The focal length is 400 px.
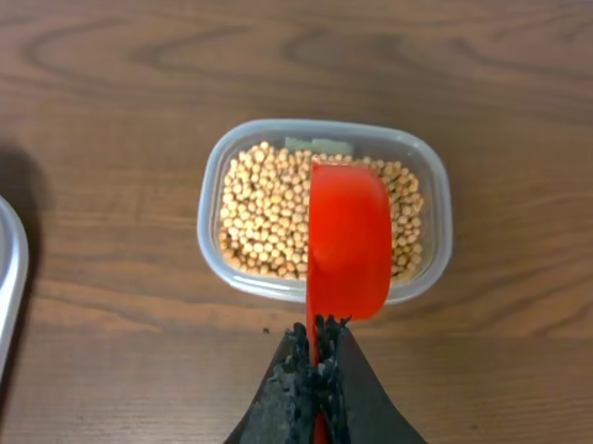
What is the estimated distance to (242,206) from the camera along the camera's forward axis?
0.268m

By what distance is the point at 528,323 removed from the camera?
12.08 inches

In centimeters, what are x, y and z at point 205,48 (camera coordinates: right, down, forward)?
(-8.6, -16.5, 38.0)

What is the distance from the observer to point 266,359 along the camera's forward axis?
29.3 centimetres

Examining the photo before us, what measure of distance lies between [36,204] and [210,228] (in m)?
0.173

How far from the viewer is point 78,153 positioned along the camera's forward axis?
340mm

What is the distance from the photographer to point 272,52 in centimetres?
38.2

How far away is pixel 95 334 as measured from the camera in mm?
294

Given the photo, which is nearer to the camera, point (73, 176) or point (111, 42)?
point (73, 176)

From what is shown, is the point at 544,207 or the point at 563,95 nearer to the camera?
the point at 544,207

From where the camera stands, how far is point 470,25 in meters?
0.404

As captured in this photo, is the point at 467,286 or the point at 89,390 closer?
the point at 89,390

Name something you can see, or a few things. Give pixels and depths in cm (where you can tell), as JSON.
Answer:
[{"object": "tub", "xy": [436, 185], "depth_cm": 26.5}, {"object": "scoop", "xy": [349, 241]}, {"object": "worktop", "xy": [531, 74], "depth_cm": 38.7}, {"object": "beans", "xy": [260, 228], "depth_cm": 26.7}]

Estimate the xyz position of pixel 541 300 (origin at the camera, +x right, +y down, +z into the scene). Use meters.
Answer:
(0.196, 0.063, 0.314)

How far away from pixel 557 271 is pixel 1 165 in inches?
18.37

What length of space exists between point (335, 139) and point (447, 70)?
0.596 ft

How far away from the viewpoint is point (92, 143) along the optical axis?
0.343 meters

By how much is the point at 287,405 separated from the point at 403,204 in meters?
0.230
